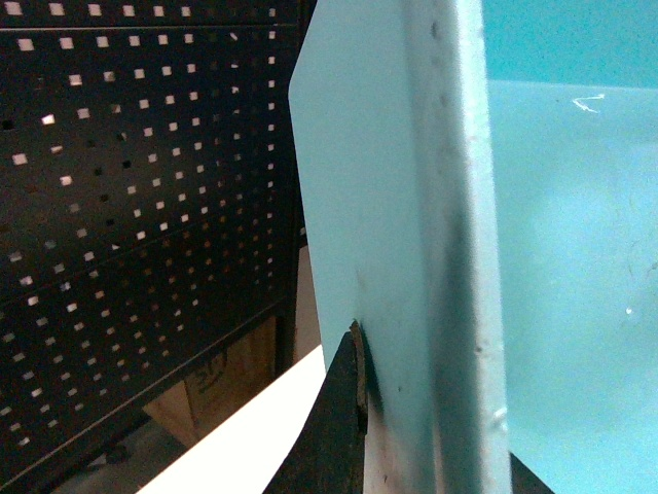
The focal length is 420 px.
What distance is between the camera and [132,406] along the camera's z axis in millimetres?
683

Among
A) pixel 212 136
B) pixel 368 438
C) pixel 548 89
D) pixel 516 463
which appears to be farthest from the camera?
pixel 212 136

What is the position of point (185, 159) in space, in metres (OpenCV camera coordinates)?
(-0.224, -0.143, 0.607)

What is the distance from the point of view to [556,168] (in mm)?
173

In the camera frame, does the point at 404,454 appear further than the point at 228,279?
No

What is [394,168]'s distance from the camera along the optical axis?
0.229 ft

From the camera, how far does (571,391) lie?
6.77 inches

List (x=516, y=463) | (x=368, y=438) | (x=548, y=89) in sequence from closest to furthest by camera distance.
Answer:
(x=516, y=463), (x=368, y=438), (x=548, y=89)

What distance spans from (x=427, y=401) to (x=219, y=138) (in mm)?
626

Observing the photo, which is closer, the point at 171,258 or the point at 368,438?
the point at 368,438

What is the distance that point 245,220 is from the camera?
749 millimetres

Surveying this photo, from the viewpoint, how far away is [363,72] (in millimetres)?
76

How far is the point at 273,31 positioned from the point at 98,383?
599 mm

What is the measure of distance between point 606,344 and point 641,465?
0.167 feet

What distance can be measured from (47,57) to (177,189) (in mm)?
230

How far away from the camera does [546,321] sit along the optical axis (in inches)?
6.61

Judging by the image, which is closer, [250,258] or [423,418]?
[423,418]

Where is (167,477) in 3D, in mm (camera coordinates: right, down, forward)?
(-260, 335, 625)

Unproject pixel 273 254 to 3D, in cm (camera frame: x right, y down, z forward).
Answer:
(-12.8, -0.3, 82.5)

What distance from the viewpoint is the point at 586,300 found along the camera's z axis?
174 millimetres

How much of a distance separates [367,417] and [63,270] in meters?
0.565

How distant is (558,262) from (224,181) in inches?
23.18

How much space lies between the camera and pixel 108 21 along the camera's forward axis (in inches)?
18.00
